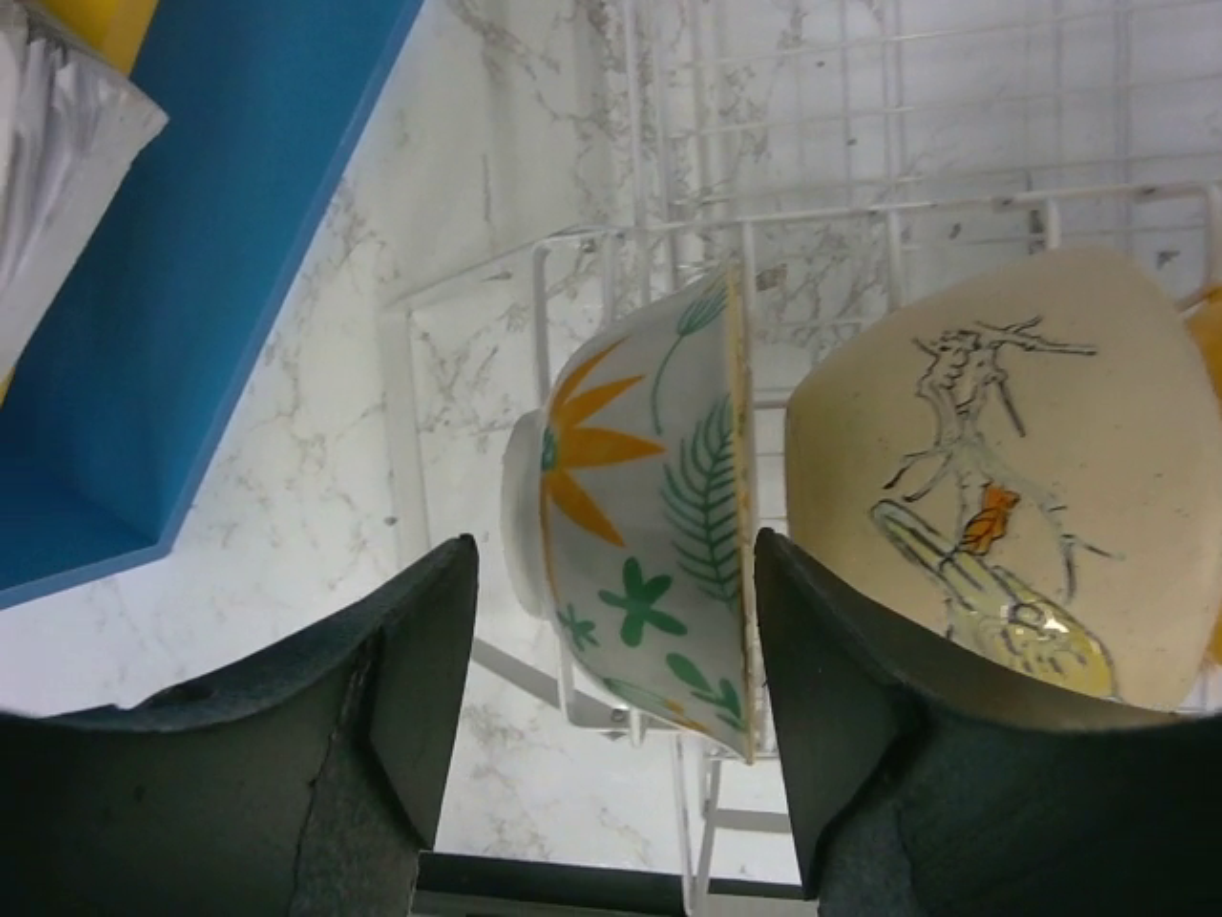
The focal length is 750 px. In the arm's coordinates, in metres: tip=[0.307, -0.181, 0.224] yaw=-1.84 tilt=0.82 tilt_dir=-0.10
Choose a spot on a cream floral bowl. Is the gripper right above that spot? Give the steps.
Cream floral bowl: at (625, 505)
Going straight down, the gripper lands at: (613, 554)
Offset right in the image ≈ 0.003 m
Offset up in the image ≈ 0.011 m
Image right, in the arm's axes = (cos(yaw), sin(yaw)) = (cos(-1.84), sin(-1.84)) = (-0.266, -0.964)
Image up, in the arm's axes = (-sin(yaw), cos(yaw)) = (0.964, -0.266)
Move = offset right × image right + offset up × image up = 0.003 × (-0.266, -0.964) + 0.011 × (0.964, -0.266) = (0.010, -0.006) m
New position = tip + move = (0.307, -0.181) + (0.010, -0.006) = (0.317, -0.187) m
Distance to move = √(0.010² + (-0.006)²) = 0.012 m
Lined up (within 0.02 m)? 0.012 < 0.02, so yes
